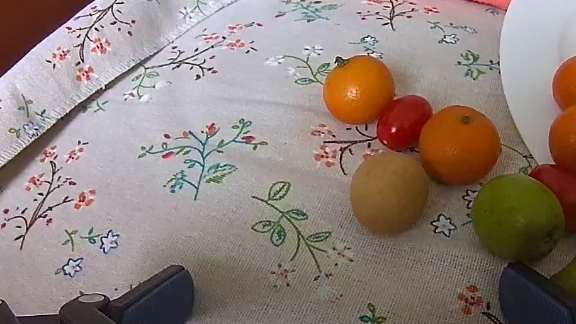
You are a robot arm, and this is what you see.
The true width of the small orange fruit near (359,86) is 31 mm.
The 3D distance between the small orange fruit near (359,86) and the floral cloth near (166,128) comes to 93 mm.
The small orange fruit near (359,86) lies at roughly 196 mm from the camera.
